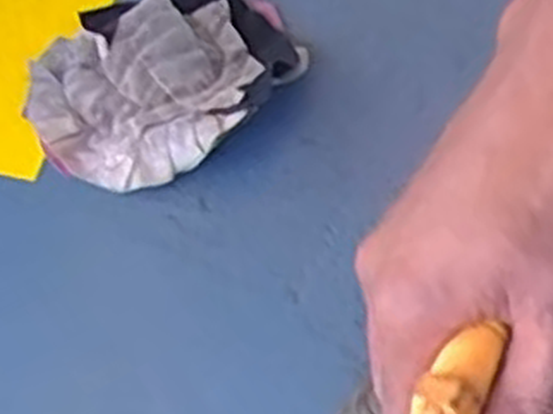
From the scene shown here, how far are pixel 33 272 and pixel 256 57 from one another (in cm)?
19.4

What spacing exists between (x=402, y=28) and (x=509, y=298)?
0.423 meters

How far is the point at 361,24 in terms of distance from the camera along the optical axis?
2.356 ft

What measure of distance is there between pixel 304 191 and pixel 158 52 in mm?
133

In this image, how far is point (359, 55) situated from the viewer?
70.6 cm

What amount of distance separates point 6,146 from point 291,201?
0.186 m

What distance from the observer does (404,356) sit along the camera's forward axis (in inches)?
13.47

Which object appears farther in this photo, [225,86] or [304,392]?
[225,86]

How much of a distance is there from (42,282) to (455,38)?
33.2cm

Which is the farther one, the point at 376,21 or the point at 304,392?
the point at 376,21

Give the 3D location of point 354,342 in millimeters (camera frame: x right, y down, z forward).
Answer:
(42, 74, 565)

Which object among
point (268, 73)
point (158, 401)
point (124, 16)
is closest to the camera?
point (158, 401)

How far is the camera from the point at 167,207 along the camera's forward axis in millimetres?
612

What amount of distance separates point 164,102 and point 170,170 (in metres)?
0.054

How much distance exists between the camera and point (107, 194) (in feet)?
2.030

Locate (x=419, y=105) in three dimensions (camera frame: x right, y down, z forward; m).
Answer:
(0.095, -0.067, 0.685)

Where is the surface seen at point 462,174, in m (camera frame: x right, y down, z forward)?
(0.061, -0.011, 0.339)

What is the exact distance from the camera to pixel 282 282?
0.592 metres

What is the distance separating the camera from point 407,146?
660 mm

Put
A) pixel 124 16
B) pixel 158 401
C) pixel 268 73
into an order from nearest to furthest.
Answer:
pixel 158 401, pixel 268 73, pixel 124 16

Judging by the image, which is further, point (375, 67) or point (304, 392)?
point (375, 67)

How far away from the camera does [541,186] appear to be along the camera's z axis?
12.85 inches

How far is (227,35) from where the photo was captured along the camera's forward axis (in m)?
0.682
